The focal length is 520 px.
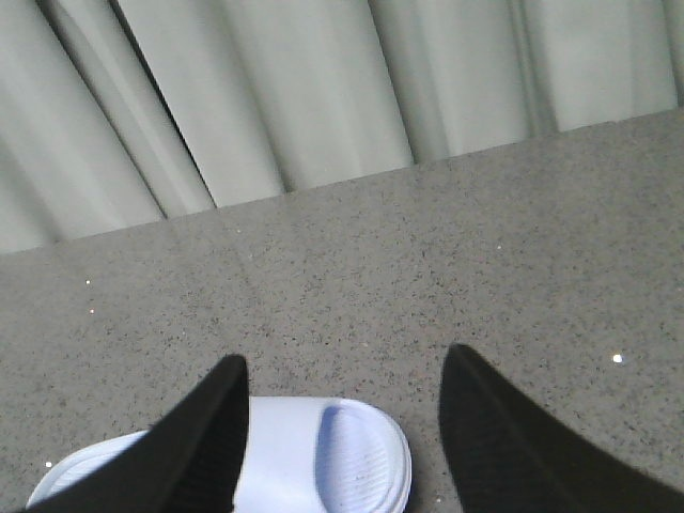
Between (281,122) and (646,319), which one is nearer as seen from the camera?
(646,319)

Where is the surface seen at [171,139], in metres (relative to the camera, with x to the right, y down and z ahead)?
(-0.213, -0.129, 0.641)

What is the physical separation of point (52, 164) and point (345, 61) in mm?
408

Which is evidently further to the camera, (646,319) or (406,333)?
(406,333)

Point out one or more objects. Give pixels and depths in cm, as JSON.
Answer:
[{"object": "curtain", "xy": [321, 95], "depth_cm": 61.5}]

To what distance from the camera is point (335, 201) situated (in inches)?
24.22

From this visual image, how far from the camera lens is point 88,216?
2.365 ft

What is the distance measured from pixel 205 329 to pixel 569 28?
1.578 ft

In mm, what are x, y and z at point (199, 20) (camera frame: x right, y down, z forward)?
(-158, -242, 569)

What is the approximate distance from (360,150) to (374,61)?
4.06 inches

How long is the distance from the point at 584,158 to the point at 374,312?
0.288 m

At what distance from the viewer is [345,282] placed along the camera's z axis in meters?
0.474

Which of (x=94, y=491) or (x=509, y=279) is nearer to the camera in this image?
(x=94, y=491)

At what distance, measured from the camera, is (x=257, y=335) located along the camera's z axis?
1.458 feet

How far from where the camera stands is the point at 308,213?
1.991 ft

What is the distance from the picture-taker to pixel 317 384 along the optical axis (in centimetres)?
38.0

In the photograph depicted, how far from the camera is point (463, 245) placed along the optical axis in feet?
1.554

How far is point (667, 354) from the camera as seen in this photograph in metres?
0.322
